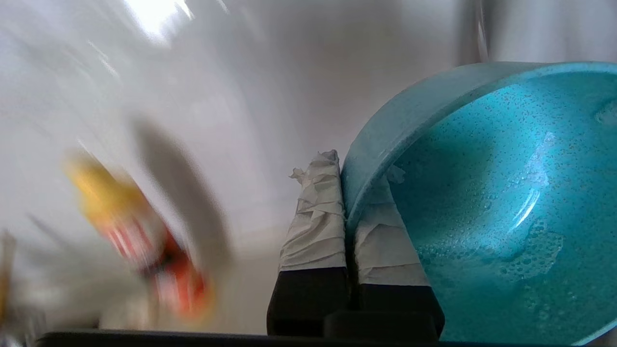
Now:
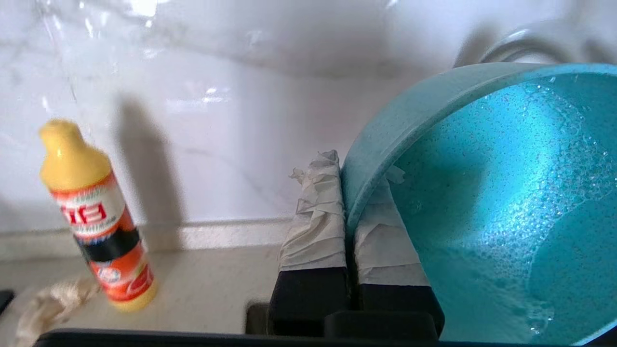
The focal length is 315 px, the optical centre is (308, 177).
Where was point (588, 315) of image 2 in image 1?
moved
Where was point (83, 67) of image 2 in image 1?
[85, 100]
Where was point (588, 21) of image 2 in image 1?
out of view
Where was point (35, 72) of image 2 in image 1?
[48, 117]
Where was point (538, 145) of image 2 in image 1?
moved
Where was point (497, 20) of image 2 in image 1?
out of view
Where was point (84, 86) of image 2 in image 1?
[93, 118]
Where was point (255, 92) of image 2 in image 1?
[250, 73]
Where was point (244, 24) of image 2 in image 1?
out of view
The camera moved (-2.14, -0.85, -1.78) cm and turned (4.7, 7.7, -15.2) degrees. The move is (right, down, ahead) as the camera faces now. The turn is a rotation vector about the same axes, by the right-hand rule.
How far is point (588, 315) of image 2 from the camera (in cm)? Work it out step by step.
Match in image 1: it moved, so can't triangulate
Depth ≈ 15.3 cm
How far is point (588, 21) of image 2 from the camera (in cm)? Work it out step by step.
Match in image 1: out of view, so can't triangulate
Depth ≈ 38.3 cm
